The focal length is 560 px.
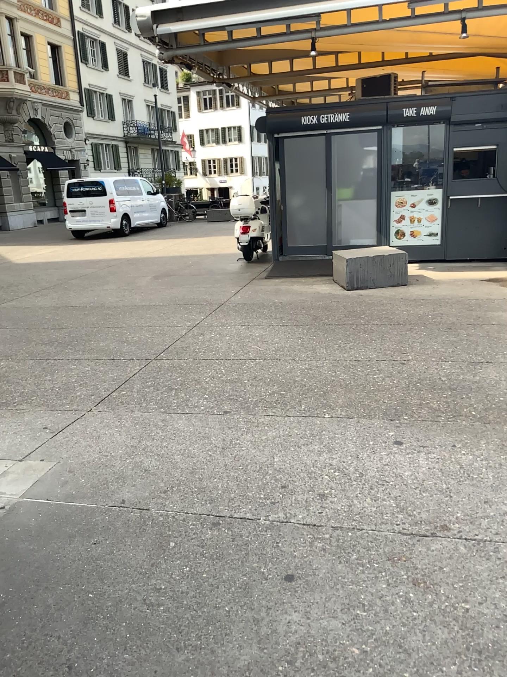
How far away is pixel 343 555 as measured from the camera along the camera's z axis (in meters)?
2.18

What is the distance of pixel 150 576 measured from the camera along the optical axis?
6.95ft

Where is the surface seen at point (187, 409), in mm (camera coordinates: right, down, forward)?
(-424, 515, 3678)

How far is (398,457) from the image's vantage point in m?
2.88

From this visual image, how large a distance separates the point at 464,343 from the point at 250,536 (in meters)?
2.95

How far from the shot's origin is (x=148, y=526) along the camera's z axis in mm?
2432

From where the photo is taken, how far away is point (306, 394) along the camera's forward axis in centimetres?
381

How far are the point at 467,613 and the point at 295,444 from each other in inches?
53.9

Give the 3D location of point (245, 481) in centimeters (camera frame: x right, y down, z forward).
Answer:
(-3, 73, 275)

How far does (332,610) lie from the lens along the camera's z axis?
1.91 metres

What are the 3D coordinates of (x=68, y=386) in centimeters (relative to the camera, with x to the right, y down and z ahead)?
(-140, 42, 428)

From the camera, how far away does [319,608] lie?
1.92 metres

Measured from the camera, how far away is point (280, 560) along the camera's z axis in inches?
85.4

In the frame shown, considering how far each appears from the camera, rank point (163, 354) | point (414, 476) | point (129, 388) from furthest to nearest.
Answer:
point (163, 354) → point (129, 388) → point (414, 476)

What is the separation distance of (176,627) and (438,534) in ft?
3.56

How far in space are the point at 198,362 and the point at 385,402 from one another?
5.44ft

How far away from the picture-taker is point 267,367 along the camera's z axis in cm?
437

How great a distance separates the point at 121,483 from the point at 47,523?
0.41 meters

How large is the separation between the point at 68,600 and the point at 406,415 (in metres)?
2.13

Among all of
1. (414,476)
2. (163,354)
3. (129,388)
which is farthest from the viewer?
(163,354)

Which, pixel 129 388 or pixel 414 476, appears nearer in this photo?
pixel 414 476
